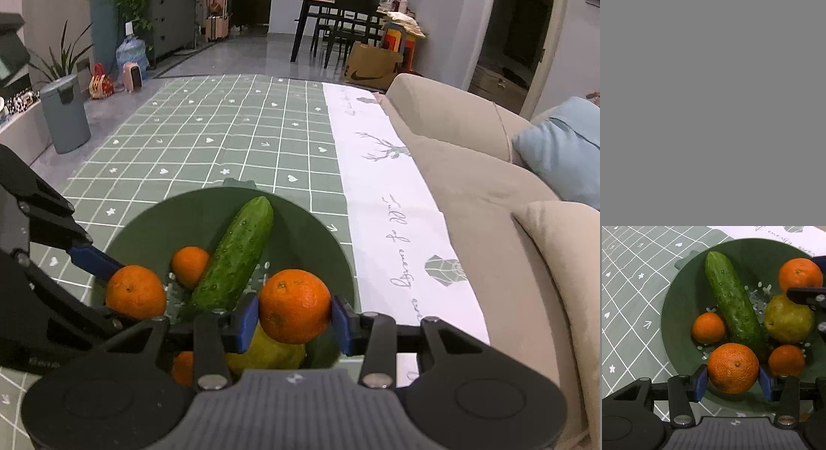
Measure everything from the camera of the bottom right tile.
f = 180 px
Question: The large orange at pixel (733,368): how wide? Give it in centimetres.
Answer: 4.1 cm

Question: Checking: how far is the green bowl at pixel (677,300) from my camera right now? Give it in centimetres.
Answer: 19.2 cm

